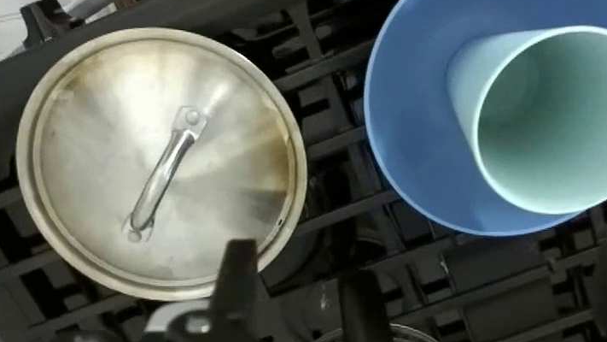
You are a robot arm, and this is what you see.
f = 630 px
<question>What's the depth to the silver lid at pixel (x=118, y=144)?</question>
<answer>I'd estimate 42.4 centimeters.</answer>
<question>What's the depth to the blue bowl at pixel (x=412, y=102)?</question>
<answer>I'd estimate 38.8 centimeters.</answer>
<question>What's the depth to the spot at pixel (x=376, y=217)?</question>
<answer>I'd estimate 45.5 centimeters.</answer>
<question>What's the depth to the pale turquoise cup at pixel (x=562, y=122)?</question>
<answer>I'd estimate 35.9 centimeters.</answer>
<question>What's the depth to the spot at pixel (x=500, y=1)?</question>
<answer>I'd estimate 37.3 centimeters.</answer>
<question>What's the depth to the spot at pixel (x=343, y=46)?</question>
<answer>I'd estimate 41.7 centimeters.</answer>
